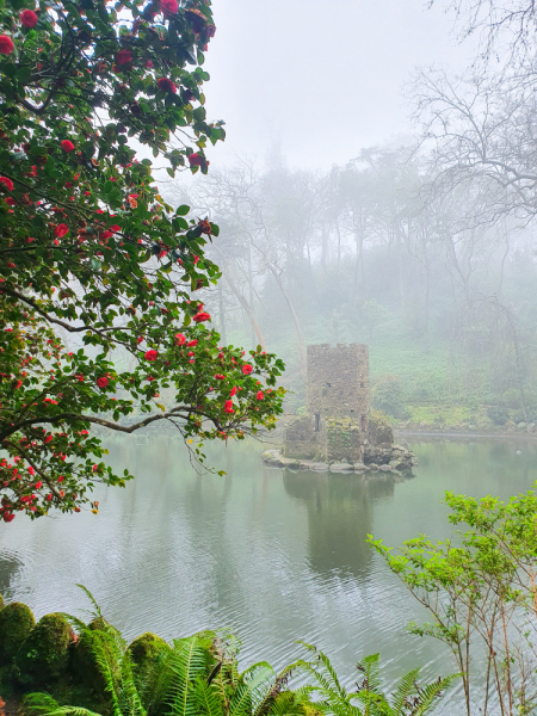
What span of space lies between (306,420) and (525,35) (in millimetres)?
13137

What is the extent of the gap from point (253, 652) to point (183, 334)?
367cm

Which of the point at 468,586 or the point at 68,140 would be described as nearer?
the point at 68,140

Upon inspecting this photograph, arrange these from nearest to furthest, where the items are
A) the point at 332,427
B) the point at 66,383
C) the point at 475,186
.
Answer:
the point at 66,383
the point at 332,427
the point at 475,186

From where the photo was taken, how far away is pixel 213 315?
27.1m

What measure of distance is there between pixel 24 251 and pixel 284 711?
2.37m

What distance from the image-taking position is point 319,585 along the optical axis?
6.41 m

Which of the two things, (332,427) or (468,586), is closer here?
(468,586)

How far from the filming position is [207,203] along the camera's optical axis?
26469mm

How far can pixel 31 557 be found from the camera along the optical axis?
722cm

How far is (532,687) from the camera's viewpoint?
161 inches

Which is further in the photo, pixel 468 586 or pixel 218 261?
pixel 218 261

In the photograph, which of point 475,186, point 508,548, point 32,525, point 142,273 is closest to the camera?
point 142,273

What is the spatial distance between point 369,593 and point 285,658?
1.92m

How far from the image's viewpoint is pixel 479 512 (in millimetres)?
3262

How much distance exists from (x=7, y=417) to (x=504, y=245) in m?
42.9

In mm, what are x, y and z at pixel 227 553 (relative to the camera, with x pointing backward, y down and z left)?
(-7535, 2968, 626)

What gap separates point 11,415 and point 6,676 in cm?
143

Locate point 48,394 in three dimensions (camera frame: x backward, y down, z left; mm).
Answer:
(-2627, 193, 1168)

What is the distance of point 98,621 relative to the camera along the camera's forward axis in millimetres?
2949

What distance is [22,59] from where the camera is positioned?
6.61 ft

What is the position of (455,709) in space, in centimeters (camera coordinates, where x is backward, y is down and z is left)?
(-391, 278, -147)

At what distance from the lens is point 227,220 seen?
90.5 feet
